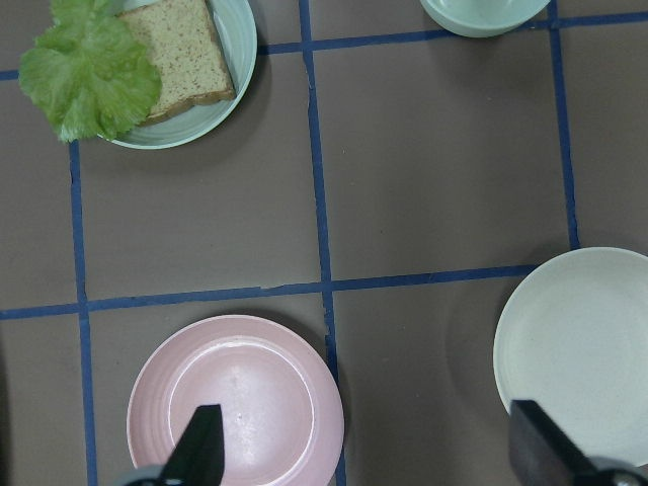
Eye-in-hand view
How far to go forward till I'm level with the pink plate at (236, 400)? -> Still 28.6 cm.
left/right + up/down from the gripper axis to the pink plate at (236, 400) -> It's 10.3 cm left and 12.8 cm down.
